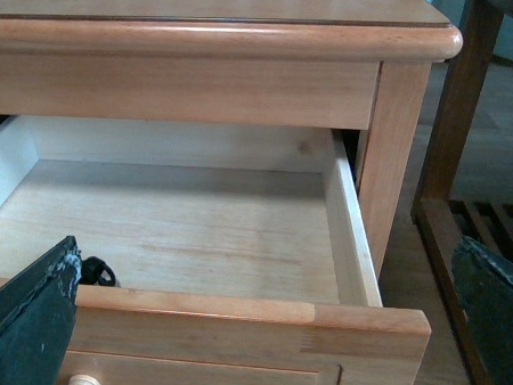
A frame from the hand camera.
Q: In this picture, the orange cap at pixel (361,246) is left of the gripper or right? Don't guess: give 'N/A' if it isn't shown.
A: N/A
